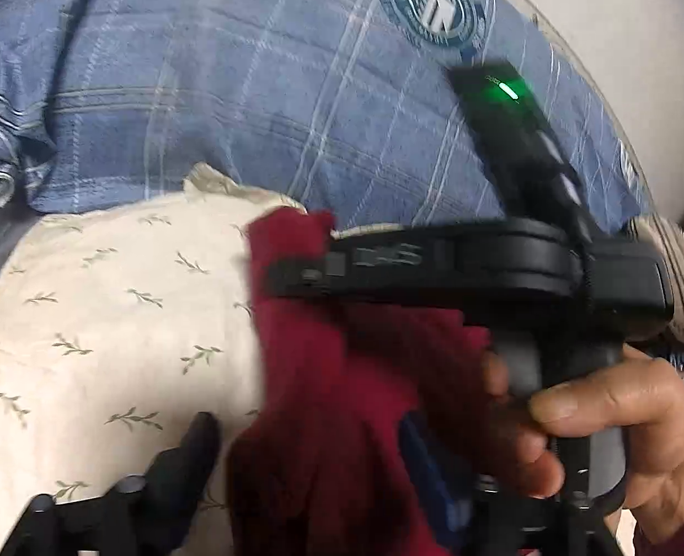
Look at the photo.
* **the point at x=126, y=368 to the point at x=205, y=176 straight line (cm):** 18.7
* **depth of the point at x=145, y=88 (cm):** 22.1
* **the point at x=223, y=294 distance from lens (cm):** 20.8
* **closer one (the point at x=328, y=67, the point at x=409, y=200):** point at x=328, y=67
